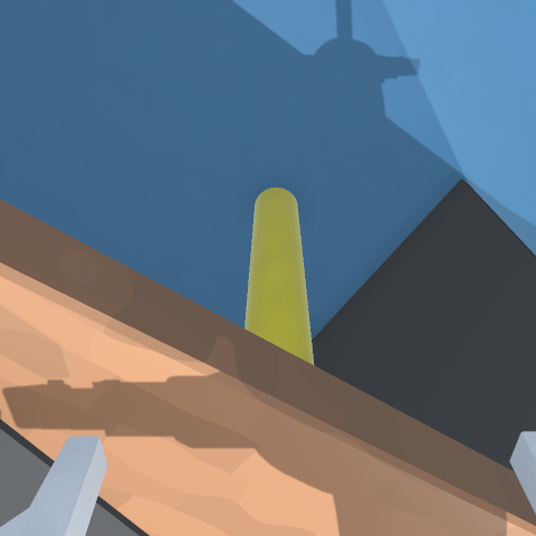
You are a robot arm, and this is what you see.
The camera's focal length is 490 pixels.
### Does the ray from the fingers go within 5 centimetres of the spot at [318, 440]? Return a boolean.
true

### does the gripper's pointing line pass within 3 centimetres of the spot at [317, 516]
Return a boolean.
false

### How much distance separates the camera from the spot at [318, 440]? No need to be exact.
It's 15 centimetres away.

